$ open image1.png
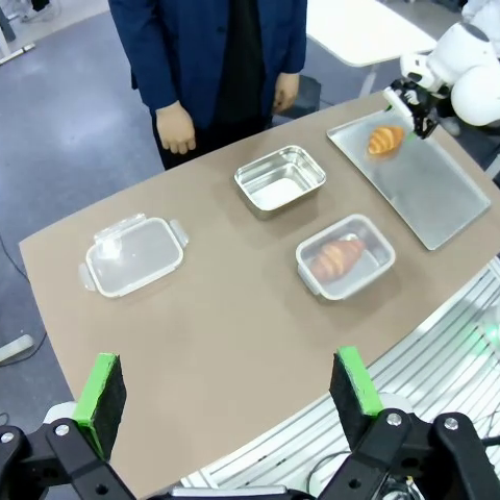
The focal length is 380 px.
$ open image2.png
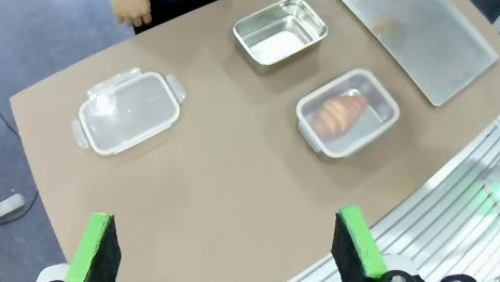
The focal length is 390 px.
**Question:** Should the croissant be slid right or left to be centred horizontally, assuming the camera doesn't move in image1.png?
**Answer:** left

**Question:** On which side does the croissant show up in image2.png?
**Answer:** right

